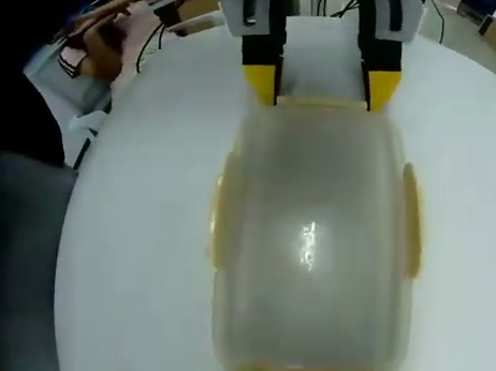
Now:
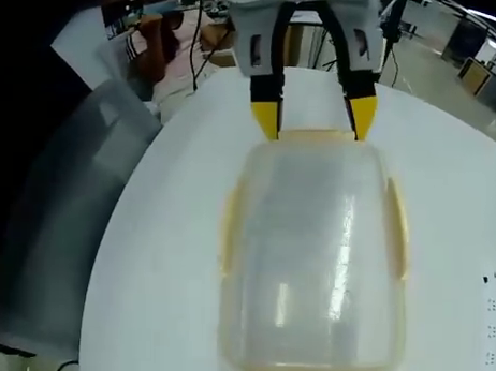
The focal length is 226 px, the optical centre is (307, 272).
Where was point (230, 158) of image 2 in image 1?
[142, 278]
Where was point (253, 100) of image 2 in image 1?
moved
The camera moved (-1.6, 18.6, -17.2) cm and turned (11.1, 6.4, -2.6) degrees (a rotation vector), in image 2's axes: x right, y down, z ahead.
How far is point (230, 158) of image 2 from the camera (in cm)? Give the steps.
Match in image 1: (142, 278)
Lens distortion: too large to triangulate
Depth by eye ~ 28.1 cm
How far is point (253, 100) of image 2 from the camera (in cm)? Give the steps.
Match in image 1: it moved, so can't triangulate
Depth by eye ~ 12.9 cm
